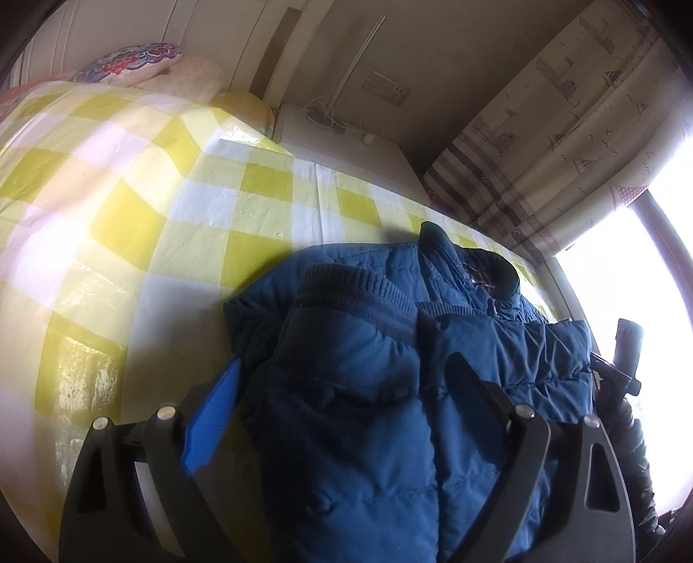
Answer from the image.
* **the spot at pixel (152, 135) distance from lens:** 17 cm
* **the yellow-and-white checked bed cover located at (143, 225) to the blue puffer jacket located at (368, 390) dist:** 19 cm
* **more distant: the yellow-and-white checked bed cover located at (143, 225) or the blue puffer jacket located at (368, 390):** the yellow-and-white checked bed cover
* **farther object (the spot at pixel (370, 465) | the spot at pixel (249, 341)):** the spot at pixel (249, 341)
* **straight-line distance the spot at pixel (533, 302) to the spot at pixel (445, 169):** 59 cm
